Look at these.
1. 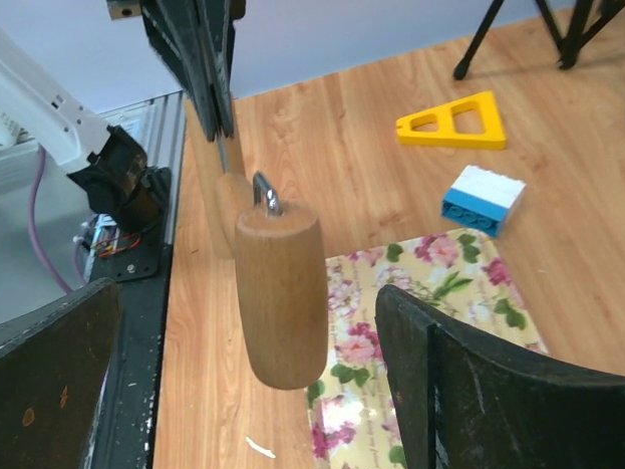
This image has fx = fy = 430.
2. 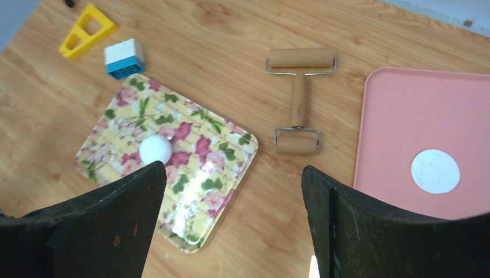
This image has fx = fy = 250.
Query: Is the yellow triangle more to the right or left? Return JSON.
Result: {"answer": "left"}
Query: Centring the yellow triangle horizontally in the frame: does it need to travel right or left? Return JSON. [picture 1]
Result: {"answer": "left"}
